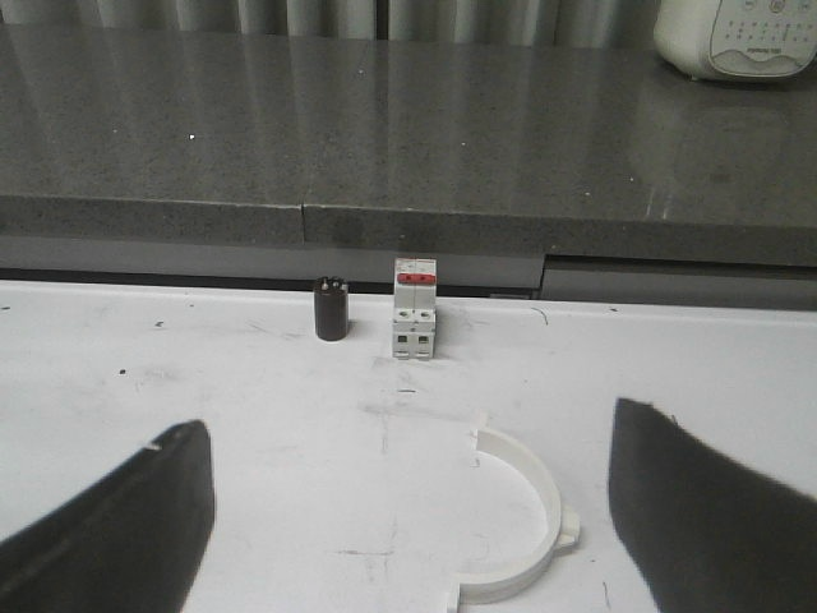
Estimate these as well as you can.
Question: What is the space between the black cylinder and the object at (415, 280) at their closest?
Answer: 41mm

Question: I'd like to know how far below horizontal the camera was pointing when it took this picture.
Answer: 36 degrees

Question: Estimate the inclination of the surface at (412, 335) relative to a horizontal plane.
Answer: 88 degrees

